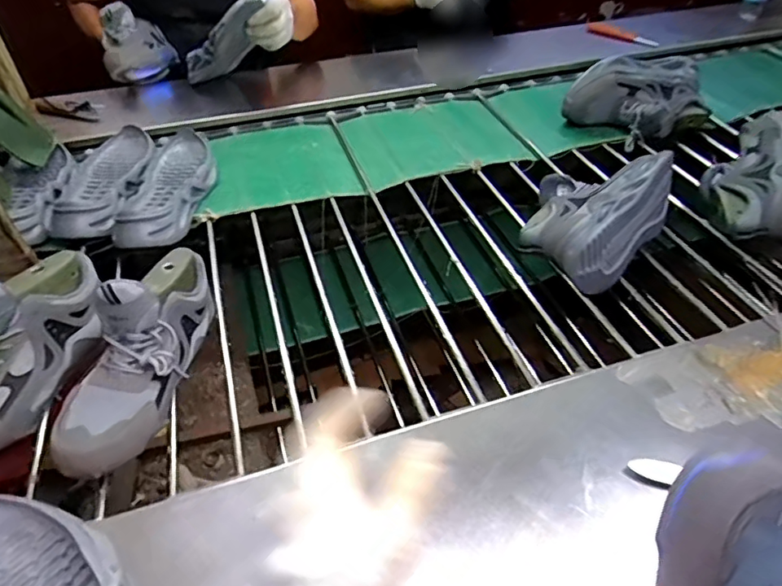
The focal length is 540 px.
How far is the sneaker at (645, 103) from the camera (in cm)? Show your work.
Opposite edges: (562, 116), (698, 67)
True size across the view ≈ 29.6 cm
Apparent size = sqrt((698 - 562)^2 + (116 - 67)^2) = 145 px
Distance = focal length * true size / apparent size = 540 * 29.6 / 145 = 110.2 cm
